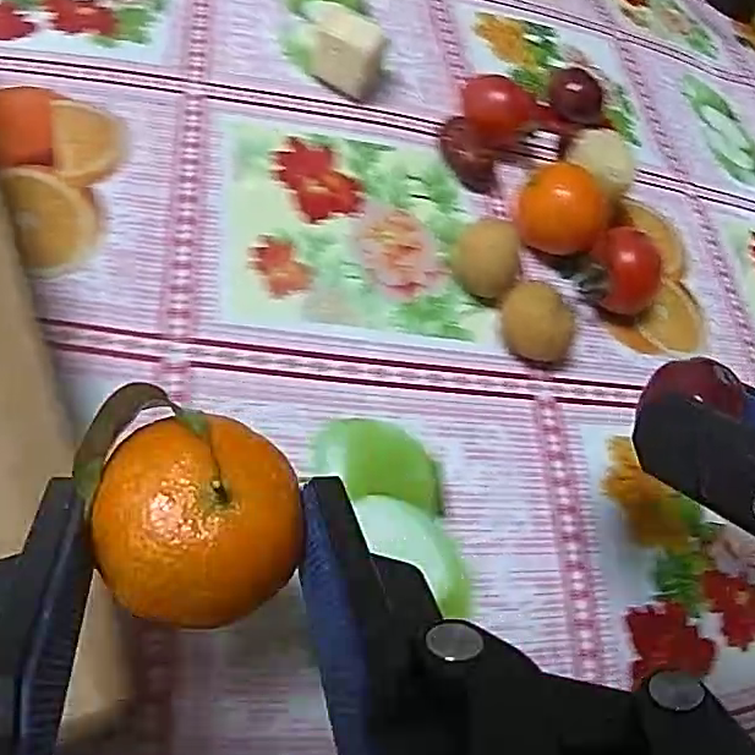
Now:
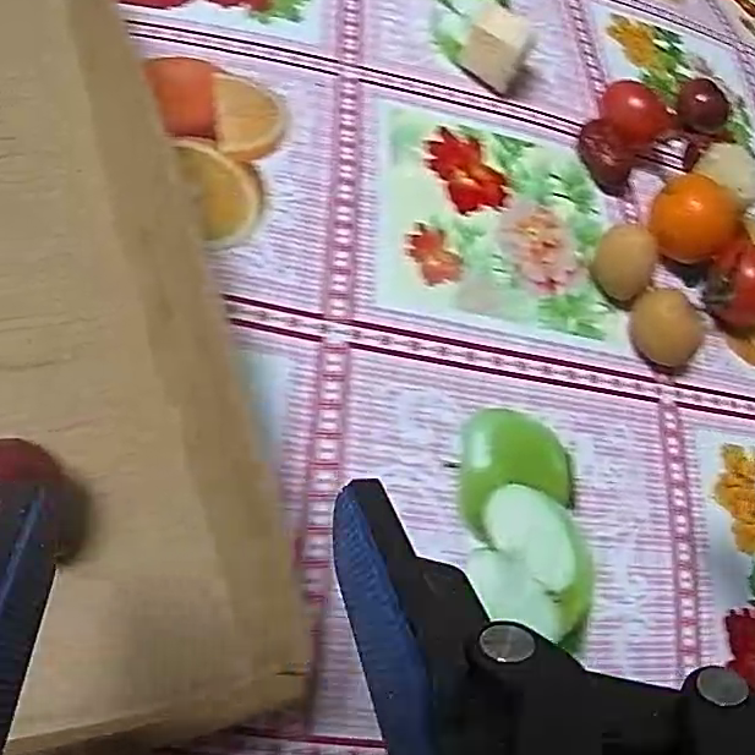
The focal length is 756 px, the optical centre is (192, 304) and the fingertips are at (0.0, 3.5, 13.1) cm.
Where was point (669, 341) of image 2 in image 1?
[540, 335]
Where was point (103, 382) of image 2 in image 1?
out of view
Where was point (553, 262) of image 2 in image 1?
[412, 264]
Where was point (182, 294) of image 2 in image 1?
[4, 325]
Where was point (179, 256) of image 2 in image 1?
[1, 287]
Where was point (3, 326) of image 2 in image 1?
out of view
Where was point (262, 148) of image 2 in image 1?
[101, 171]
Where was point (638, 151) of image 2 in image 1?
[502, 145]
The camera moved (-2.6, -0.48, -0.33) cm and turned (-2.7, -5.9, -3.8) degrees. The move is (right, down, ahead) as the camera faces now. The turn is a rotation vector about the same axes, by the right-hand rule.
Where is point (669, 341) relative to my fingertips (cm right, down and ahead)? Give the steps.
In image 1: (540, 335)
Lens distortion: too large to triangulate
Depth by eye ≈ 21.6 cm
Right of the camera ≈ 15.9 cm
Down from the camera ≈ 1.2 cm
From the fingertips = (right, down, depth) − fingertips = (15.9, 1.2, 21.6) − (0.0, 3.5, 13.1) = (15.9, -2.3, 8.5) cm
Between the fingers? no
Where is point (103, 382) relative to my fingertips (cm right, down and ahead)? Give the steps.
In image 1: out of view, so can't triangulate
Depth by eye ≈ 20.4 cm
Right of the camera = (x − centre x) × depth ÷ focal length = (103 − 192) × 20.4 ÷ 756 = -2.4 cm
Down from the camera = (y − centre y) × depth ÷ focal length = (382 − 304) × 20.4 ÷ 756 = 2.1 cm
From the fingertips = (right, down, depth) − fingertips = (-2.4, 2.1, 20.4) − (0.0, 3.5, 13.1) = (-2.4, -1.4, 7.3) cm
Between the fingers? no
